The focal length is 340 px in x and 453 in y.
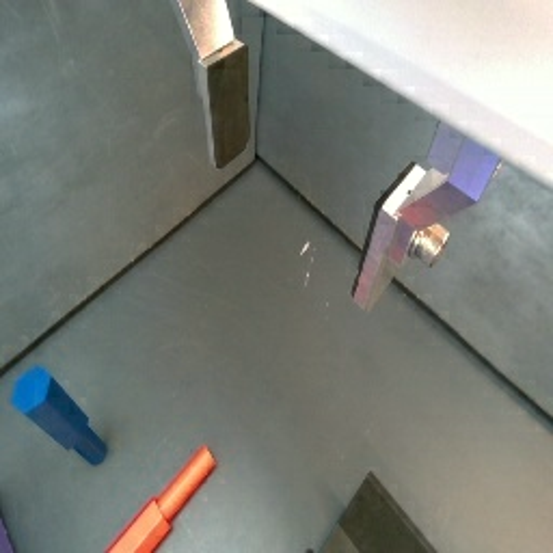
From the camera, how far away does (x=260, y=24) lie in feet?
1.258

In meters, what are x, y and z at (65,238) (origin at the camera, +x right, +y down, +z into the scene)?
(-0.199, -0.029, 0.326)

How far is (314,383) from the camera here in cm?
30.6

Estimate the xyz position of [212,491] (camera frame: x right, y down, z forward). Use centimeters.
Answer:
(-4.5, 12.6, 26.5)

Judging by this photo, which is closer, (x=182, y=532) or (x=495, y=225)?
(x=182, y=532)

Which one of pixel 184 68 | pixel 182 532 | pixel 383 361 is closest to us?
pixel 182 532

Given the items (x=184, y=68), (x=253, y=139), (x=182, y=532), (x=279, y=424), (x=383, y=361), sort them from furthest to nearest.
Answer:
(x=253, y=139)
(x=184, y=68)
(x=383, y=361)
(x=279, y=424)
(x=182, y=532)

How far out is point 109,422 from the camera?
0.951ft

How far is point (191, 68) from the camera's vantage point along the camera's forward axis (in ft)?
1.269

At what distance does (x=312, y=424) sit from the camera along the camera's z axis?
0.289 m

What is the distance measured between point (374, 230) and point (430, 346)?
0.247 metres

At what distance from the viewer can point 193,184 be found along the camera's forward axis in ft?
1.293

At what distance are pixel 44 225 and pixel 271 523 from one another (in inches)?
11.20

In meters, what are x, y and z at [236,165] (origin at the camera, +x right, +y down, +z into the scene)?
(-0.042, -0.107, 0.425)

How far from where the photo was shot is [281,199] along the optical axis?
414mm

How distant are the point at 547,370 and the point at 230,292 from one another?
287 mm

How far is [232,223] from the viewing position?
1.298 ft

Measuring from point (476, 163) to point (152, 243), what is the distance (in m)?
0.339

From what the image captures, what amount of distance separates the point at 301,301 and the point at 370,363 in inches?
3.19

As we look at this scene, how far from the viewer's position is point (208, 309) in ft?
1.122

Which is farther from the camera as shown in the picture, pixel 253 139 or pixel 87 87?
pixel 253 139

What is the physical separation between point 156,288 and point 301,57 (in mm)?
247
